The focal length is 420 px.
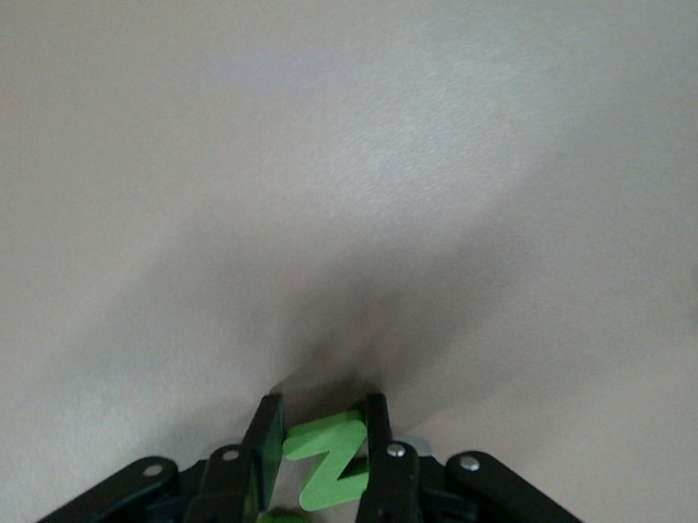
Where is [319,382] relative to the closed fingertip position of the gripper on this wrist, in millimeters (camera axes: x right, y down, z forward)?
(-1, -16, -10)

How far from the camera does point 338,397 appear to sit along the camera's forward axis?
15.4 centimetres

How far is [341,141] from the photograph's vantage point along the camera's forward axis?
14.5cm

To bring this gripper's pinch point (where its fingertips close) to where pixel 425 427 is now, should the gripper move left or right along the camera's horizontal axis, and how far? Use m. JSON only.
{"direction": "right", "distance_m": 0.038}

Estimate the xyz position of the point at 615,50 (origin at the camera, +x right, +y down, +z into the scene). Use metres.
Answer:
(0.088, -0.071, 0.139)

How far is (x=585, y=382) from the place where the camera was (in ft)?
0.496

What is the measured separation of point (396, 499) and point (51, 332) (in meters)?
0.139

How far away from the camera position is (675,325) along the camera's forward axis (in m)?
0.148

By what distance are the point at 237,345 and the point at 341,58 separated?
0.351 feet

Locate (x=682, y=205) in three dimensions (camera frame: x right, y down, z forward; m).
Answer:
(0.114, -0.020, 0.144)

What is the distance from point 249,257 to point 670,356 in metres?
0.154

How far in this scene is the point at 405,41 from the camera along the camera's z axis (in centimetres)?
14.1

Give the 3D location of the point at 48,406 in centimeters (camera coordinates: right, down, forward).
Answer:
(-11.4, 5.4, 15.8)

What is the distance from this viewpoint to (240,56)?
0.469 ft

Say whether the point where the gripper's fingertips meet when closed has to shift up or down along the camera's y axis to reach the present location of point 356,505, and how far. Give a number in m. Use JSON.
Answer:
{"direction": "down", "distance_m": 0.033}

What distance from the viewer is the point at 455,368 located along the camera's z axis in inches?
5.98

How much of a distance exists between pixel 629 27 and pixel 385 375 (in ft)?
0.471

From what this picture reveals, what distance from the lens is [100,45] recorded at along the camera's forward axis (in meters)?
0.144

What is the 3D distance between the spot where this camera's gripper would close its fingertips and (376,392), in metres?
0.026

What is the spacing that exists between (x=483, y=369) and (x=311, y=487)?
0.074 m

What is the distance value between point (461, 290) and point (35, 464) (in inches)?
6.84

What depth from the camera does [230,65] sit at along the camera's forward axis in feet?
0.470
